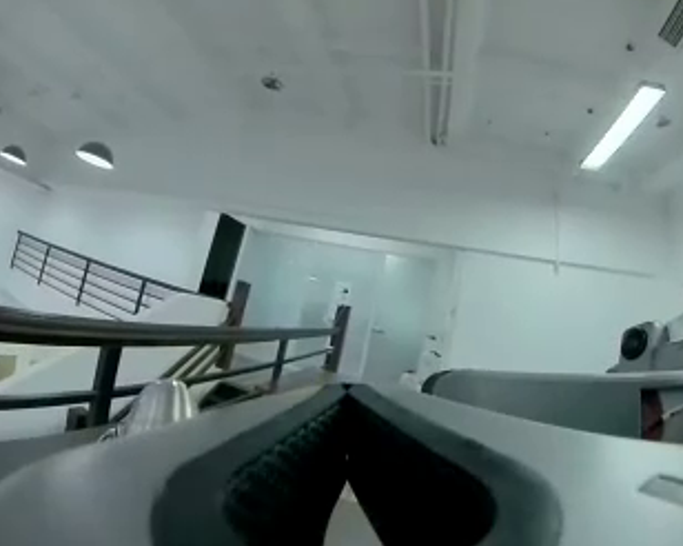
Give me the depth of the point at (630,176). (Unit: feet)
10.5

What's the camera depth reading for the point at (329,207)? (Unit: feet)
13.6

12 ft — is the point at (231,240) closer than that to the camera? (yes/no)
no

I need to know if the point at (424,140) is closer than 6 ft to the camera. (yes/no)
no

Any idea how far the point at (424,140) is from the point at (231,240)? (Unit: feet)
11.7

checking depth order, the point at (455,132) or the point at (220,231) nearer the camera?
point at (455,132)

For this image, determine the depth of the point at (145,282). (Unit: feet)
15.4

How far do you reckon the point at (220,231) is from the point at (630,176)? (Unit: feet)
19.4

